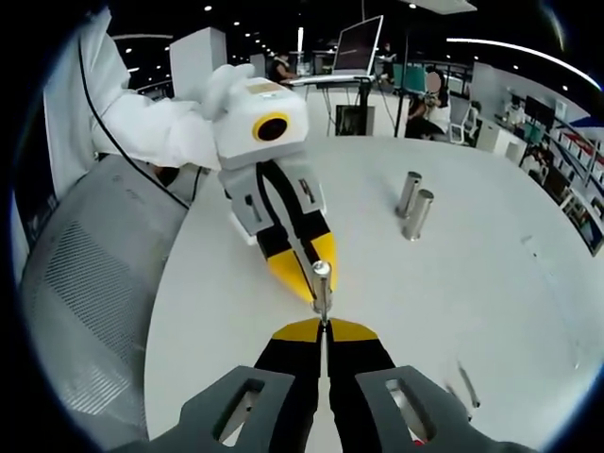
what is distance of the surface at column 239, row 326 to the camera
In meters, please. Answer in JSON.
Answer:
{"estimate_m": 0.160}
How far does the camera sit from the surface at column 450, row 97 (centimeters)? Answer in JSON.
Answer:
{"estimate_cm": 170.7}
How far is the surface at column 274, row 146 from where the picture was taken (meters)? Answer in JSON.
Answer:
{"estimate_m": 0.147}
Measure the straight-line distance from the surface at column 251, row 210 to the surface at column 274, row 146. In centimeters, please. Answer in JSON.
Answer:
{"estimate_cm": 5.4}
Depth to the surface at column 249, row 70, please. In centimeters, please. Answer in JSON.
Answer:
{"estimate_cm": 11.3}
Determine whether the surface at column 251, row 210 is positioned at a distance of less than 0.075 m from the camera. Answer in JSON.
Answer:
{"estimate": false}
